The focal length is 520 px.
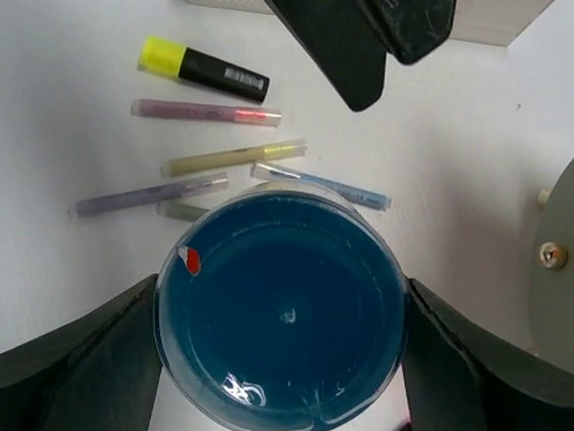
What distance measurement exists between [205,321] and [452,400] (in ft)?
0.199

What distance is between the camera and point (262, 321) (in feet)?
0.410

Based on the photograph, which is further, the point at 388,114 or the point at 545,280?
the point at 388,114

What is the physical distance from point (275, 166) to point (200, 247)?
0.300m

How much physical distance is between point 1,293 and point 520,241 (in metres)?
0.425

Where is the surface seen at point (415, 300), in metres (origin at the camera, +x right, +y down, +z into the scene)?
(0.032, 0.021, 0.126)

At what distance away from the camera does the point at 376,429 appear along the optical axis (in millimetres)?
385

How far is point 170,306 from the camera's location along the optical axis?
125 mm

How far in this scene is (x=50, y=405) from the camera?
0.254 feet

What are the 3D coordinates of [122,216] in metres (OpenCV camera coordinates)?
(-0.123, 0.001, 0.391)

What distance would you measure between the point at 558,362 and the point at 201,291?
33.2 centimetres

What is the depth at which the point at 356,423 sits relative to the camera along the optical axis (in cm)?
38.3

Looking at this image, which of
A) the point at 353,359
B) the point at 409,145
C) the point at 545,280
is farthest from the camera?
the point at 409,145

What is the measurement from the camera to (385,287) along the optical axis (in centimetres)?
12.5

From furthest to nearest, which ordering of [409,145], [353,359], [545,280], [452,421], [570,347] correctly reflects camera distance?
[409,145], [545,280], [570,347], [353,359], [452,421]

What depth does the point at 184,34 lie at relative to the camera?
0.449 meters

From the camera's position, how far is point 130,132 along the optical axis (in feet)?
1.354

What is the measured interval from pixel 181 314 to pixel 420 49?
82 millimetres

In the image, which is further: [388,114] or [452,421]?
[388,114]

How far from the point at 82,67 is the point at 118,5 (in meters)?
0.067

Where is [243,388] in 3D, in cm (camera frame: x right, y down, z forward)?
(-1.0, 4.1, 12.2)

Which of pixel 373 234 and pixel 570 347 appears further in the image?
pixel 570 347

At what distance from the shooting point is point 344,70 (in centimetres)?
19.5
